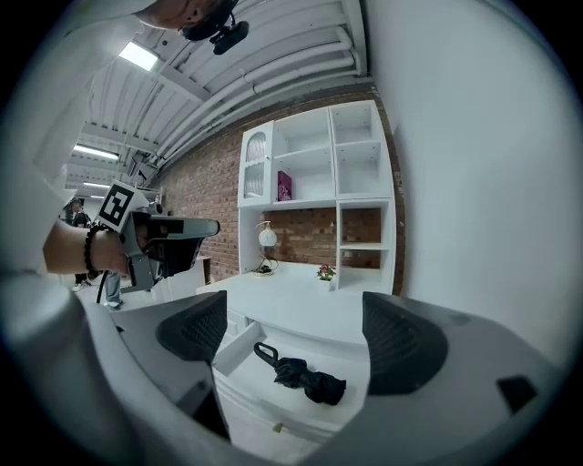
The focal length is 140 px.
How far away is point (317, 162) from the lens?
0.94 meters

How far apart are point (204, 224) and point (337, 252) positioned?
677mm

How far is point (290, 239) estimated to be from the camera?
120.1 cm

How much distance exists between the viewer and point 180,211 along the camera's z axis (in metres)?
2.00

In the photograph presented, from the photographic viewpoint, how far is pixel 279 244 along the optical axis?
1242 mm

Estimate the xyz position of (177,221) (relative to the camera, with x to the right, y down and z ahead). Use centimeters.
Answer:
(-17.0, -1.5, 16.5)

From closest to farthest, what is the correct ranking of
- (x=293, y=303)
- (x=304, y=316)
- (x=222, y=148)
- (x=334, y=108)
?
(x=304, y=316) → (x=293, y=303) → (x=334, y=108) → (x=222, y=148)

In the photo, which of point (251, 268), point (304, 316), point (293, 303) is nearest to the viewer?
point (304, 316)

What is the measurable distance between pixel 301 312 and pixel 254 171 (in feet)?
3.09

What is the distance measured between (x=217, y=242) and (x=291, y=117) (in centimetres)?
153.4

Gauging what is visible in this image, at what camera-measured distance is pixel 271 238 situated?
39.84 inches

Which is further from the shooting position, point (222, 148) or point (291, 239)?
point (222, 148)

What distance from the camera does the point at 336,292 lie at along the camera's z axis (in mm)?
725

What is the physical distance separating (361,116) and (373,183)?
0.49 m

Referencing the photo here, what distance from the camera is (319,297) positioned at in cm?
68.1

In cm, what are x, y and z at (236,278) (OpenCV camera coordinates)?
(-41.2, 33.4, 91.2)

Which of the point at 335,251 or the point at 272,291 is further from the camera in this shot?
the point at 335,251

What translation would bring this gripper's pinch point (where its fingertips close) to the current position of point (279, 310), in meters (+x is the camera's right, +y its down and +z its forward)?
(-0.059, 0.294, 0.451)

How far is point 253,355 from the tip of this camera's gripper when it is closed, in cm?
56.0

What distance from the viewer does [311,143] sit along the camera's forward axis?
1.02 metres

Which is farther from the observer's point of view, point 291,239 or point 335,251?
point 291,239

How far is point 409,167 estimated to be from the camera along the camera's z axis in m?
0.67

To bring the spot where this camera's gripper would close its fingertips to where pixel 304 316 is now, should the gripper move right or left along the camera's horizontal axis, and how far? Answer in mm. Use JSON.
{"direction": "right", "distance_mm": 50}

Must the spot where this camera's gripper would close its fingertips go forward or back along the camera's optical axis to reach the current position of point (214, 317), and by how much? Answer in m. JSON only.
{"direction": "back", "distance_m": 0.039}

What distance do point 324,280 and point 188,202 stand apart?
233.7cm

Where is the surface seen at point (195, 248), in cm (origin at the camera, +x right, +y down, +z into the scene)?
(-17.2, 2.9, 20.9)

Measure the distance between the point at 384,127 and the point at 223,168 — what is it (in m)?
1.77
